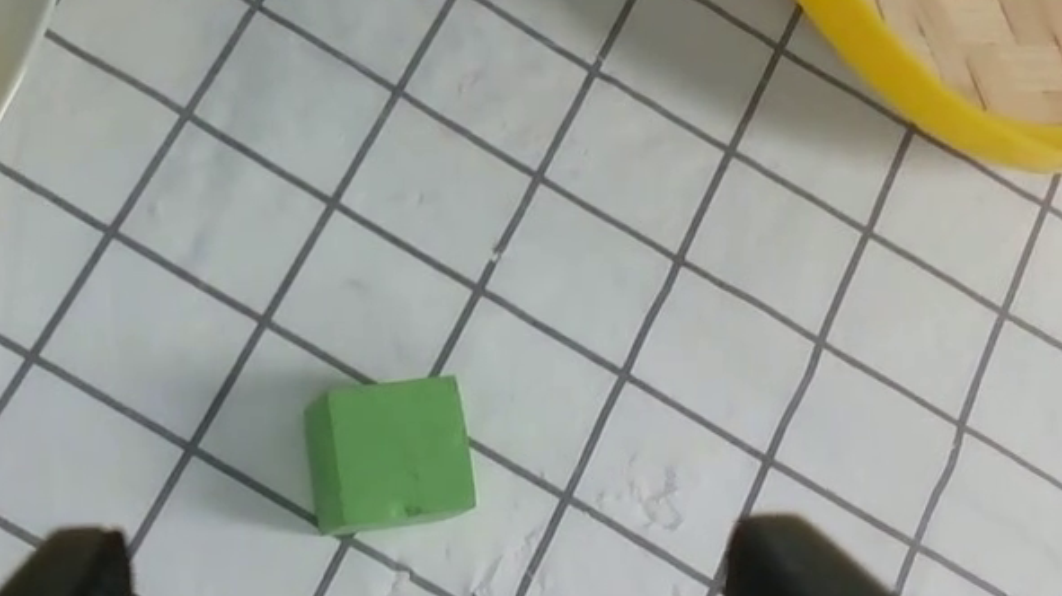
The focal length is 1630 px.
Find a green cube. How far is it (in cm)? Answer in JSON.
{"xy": [390, 467], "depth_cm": 40.3}
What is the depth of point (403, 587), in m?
0.432
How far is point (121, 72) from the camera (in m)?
0.459
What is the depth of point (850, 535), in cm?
46.5
